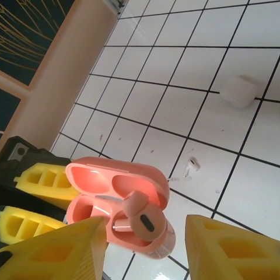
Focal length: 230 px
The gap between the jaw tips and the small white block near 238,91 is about 36 cm.
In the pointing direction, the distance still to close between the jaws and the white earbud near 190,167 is 28 cm.
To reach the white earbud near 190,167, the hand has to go right.
